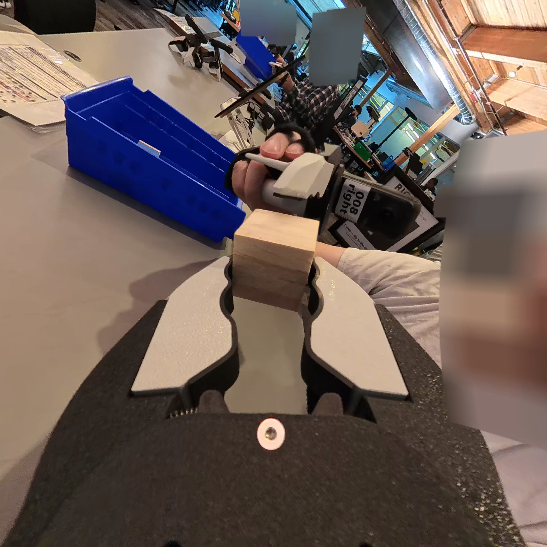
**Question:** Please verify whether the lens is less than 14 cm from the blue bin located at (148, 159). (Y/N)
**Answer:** N.

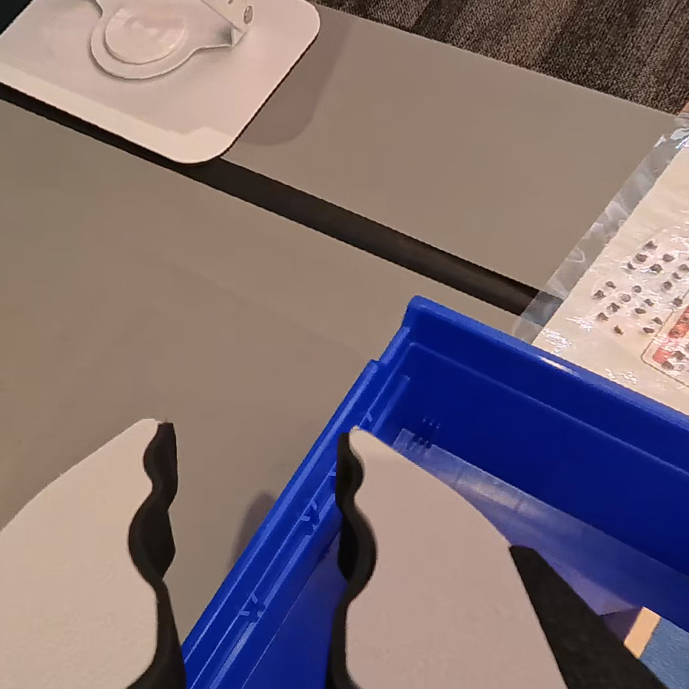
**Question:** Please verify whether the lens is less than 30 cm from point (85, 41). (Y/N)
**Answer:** N.

